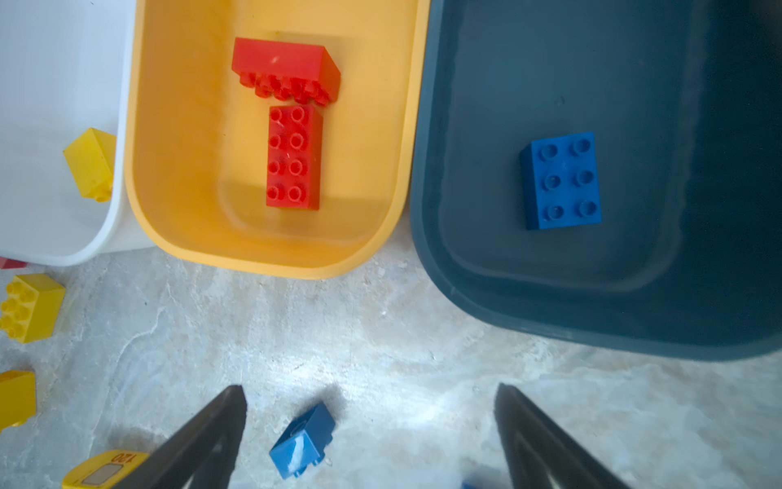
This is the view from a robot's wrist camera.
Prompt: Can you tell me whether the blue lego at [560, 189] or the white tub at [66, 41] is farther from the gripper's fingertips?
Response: The white tub.

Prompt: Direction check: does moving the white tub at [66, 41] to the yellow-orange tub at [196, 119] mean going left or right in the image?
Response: Right.

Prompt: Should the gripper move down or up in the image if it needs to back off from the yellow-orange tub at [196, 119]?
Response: Down.

